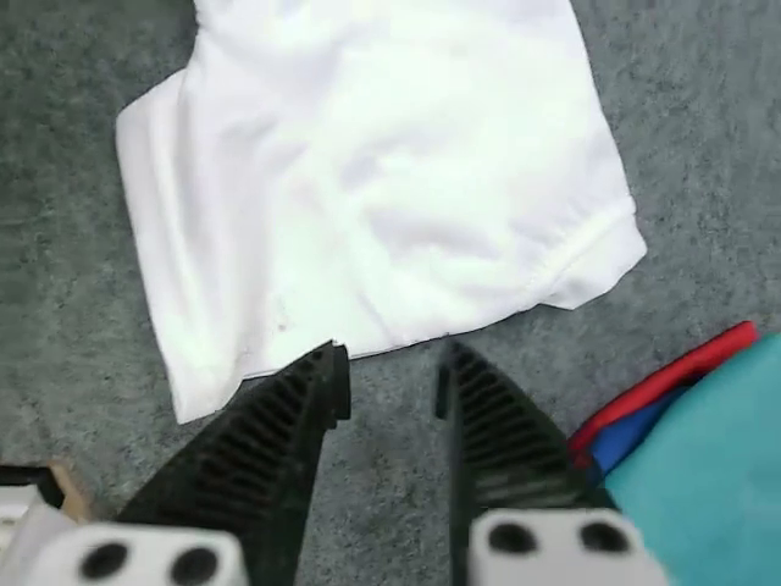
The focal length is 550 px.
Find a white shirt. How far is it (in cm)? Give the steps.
Position in the image: (391, 184)
Endpoints: (133, 228), (595, 91)
Apparent span = sqrt((595 - 133)**2 + (228 - 91)**2) = 482 px
Actual span ~ 21.4 cm
Distance from the camera = focal length * actual span / apparent span = 550 * 21.4 / 482 = 24.4 cm
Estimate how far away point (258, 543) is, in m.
0.079
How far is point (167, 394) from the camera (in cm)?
21.2
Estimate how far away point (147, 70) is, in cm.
19.8
